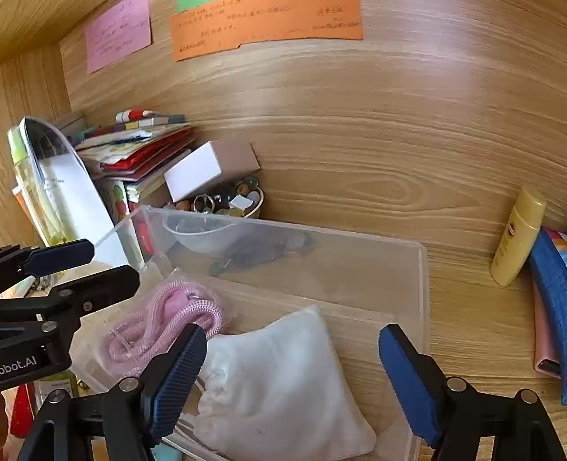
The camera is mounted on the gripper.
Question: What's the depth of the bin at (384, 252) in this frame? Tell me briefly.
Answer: 17.8 cm.

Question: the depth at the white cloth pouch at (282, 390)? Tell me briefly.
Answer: About 12.6 cm from the camera.

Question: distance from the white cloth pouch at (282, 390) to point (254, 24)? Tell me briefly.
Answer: Just about 29.6 cm.

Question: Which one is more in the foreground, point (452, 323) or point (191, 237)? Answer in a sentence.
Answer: I'd say point (452, 323).

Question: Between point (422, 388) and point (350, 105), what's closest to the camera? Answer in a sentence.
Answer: The nearer one is point (422, 388).

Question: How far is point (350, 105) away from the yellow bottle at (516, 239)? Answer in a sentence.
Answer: I'd say 19.7 cm.

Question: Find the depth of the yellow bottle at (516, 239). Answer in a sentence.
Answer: The yellow bottle at (516, 239) sits about 18.4 cm away.

